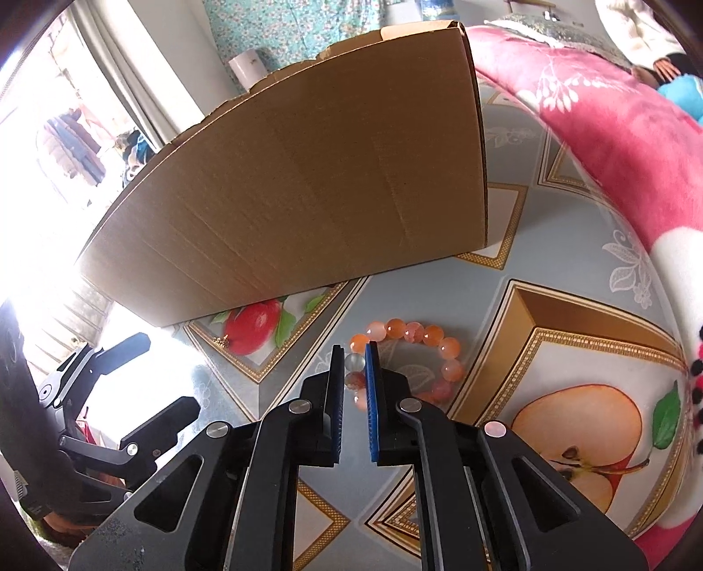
Query: If I'm looking through this camera, how far away is point (x=167, y=254)?
A) 8.0cm B) 12.5cm C) 19.4cm
Result: B
Query: Which one is more distant from the lens: point (x=150, y=264) or point (x=476, y=174)?
A) point (x=150, y=264) B) point (x=476, y=174)
Result: A
Query: What's the z-distance of point (x=548, y=421) from the camera?
A) 4.5cm B) 7.7cm C) 13.1cm
Result: B
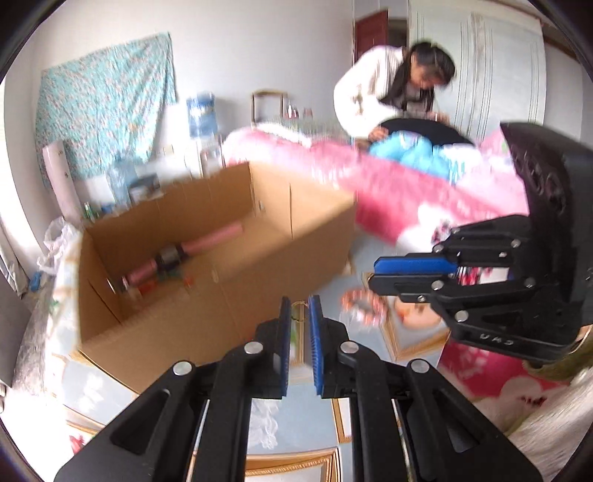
Query: If I'm looking through this camera, how far away is point (x=134, y=376)?
A) 12.6cm B) 3.5cm C) 24.0cm D) 6.7cm
Result: A
Query: Which one is more distant from the lens: point (x=293, y=126) or point (x=211, y=131)?
A) point (x=293, y=126) B) point (x=211, y=131)
Result: B
Query: What's the z-distance of point (x=362, y=414) from the camera?
A) 4.8cm B) 2.7cm
Result: A
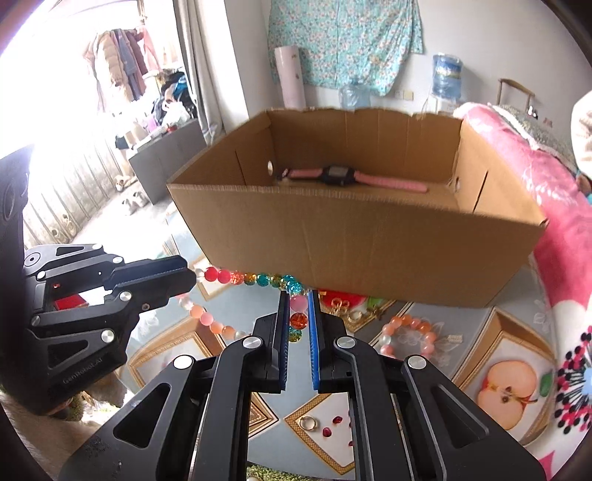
Query: If I'm looking through this camera, how far away is point (x=139, y=205)?
A) 73.5cm B) 132.7cm
Result: B
Query: Which one is more distant from the lens: point (x=437, y=73) or point (x=302, y=106)?
A) point (x=437, y=73) B) point (x=302, y=106)
Result: B
Query: What's the z-distance of point (x=368, y=165) from the camera?
A) 30.1cm B) 5.0cm C) 9.1cm D) 16.6cm
Result: A
